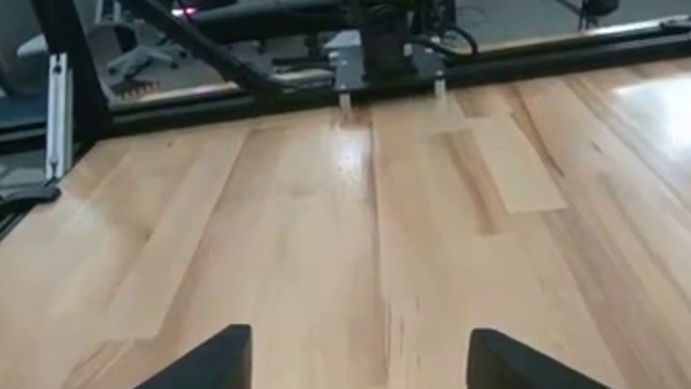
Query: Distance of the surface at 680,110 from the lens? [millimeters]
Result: 586 millimeters.
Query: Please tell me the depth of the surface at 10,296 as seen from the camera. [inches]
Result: 17.8 inches.
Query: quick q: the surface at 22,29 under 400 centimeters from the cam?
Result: Yes.
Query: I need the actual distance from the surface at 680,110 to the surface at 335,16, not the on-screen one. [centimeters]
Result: 63.4 centimeters.
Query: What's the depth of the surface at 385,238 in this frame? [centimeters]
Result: 45.3 centimeters.
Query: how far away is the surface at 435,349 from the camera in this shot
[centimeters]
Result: 33.9 centimeters.
